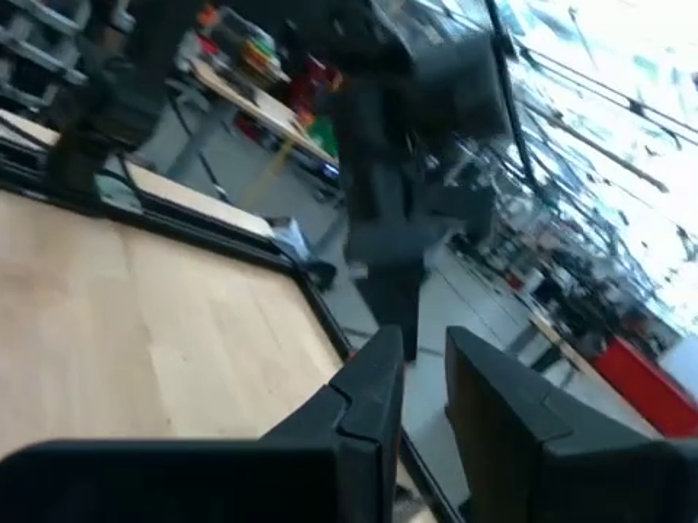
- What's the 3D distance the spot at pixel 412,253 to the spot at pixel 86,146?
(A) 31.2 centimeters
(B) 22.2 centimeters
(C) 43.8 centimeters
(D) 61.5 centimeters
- C
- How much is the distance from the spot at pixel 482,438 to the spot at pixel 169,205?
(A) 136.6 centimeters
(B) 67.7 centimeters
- B
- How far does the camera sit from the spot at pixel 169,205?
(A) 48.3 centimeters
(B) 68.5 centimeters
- B
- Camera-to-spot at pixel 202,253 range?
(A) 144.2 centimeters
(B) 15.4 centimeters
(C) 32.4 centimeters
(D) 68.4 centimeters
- D
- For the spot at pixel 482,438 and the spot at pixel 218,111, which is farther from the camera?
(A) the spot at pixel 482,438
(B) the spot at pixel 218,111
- B
